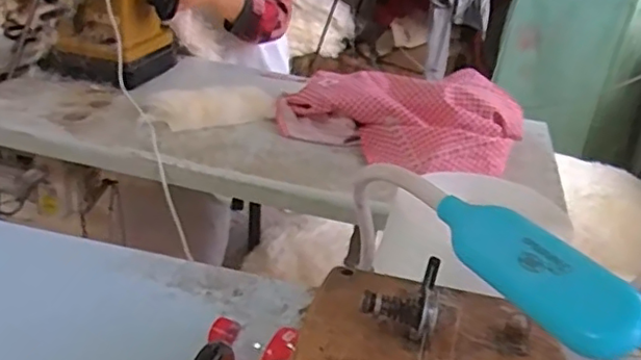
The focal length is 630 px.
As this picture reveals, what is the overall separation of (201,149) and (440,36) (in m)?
1.699

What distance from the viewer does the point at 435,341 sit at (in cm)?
30.2

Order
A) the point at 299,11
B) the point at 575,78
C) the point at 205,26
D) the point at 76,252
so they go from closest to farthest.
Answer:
the point at 76,252, the point at 205,26, the point at 575,78, the point at 299,11

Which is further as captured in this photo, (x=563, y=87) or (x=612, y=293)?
(x=563, y=87)

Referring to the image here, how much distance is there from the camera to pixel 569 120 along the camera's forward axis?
7.385 ft

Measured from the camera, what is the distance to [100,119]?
105.2 centimetres

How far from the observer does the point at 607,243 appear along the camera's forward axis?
1648mm

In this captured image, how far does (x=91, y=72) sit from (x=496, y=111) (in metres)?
0.739

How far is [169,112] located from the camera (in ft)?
3.422

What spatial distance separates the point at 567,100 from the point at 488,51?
16.43 inches

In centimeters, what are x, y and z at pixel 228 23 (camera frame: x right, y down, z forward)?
(-21.9, -37.2, 148.6)

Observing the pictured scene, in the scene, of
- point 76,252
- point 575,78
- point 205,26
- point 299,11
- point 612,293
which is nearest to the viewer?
point 612,293

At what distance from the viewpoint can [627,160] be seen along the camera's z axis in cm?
223.5

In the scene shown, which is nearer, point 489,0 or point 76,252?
point 76,252

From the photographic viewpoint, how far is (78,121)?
3.380 ft

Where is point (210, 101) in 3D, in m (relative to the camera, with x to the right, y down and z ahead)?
(-0.186, -0.133, 1.059)

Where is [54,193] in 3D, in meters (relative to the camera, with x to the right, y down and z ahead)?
(-0.467, 0.023, 1.099)

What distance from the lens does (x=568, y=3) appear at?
2.258 metres

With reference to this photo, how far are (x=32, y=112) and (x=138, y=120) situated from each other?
19.3 centimetres

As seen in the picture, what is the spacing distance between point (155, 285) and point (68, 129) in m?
0.418

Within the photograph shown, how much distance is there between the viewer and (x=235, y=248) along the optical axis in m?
2.120

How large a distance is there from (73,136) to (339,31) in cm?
193.4

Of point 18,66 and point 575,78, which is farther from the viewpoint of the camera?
point 575,78
